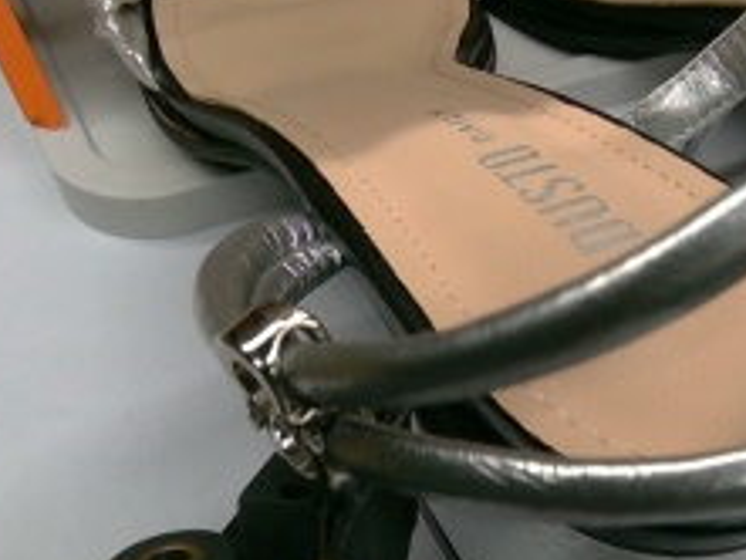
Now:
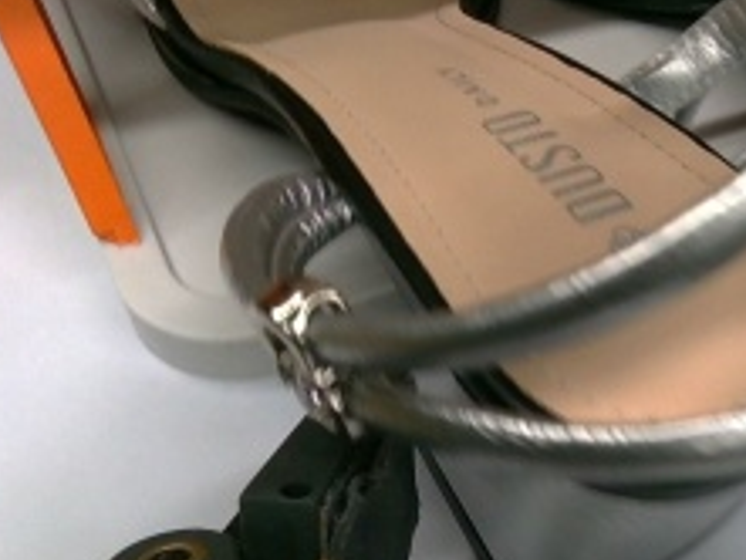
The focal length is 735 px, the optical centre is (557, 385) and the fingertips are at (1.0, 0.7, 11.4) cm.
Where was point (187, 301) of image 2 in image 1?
[107, 171]
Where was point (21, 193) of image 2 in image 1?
out of view
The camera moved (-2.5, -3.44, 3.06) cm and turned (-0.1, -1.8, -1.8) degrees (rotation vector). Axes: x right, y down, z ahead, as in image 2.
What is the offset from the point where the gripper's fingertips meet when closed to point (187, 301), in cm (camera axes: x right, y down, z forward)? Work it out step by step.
Same point in image 1: (107, 171)
Lens distortion: small
Without the rotation = (107, 171) rotated by (0.1, 1.8, 1.8) degrees = (145, 160)
Shift in y = 160 − 301 = -141 px
Pixels from centre = 160 − 385 = -225 px
Depth = (focal length × move down − pixels from centre × move ahead) / shift = (735 × (-3.44) − (-225) × 3.06) / (-141) = (-2528.4 − (-688.5)) / (-141) = -1839.9 / (-141) = 13.0 cm
Right of the camera = (x − centre x) × depth / focal length = (187 − 557) × 13.0 / 735 = -6.5 cm
Down from the camera = (y − centre y) × depth / focal length = (301 − 385) × 13.0 / 735 = -1.5 cm
Offset = (right, down, depth) − fingertips = (-6.5, -1.5, 13.0) − (1.0, 0.7, 11.4) = (-7.5, -2.2, 1.6) cm
Between the fingers? no
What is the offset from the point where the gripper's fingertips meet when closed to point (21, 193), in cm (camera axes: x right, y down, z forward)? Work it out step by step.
Same point in image 1: out of view, so can't triangulate
Estimated depth ≈ 15.2 cm
Right of the camera = (x − centre x) × depth / focal length = (21 − 557) × 15.2 / 735 = -11.1 cm
Down from the camera = (y − centre y) × depth / focal length = (193 − 385) × 15.2 / 735 = -4.0 cm
Offset = (right, down, depth) − fingertips = (-11.1, -4.0, 15.2) − (1.0, 0.7, 11.4) = (-12.1, -4.7, 3.8) cm
Between the fingers? no
